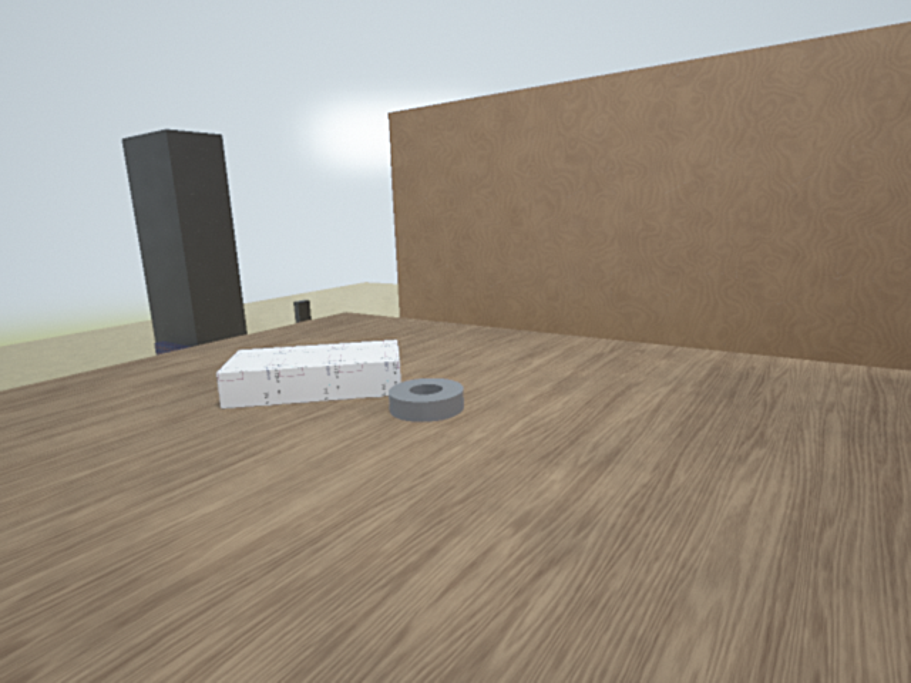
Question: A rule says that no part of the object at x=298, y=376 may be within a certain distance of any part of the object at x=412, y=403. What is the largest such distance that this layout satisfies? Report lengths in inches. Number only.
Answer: 0.6

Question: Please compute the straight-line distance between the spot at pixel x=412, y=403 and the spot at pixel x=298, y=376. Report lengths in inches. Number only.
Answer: 5.2

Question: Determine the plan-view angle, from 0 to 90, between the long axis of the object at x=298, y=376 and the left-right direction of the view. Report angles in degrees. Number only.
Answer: 8

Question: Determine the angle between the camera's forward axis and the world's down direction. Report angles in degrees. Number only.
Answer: 77

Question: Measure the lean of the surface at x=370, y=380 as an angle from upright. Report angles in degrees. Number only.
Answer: 0

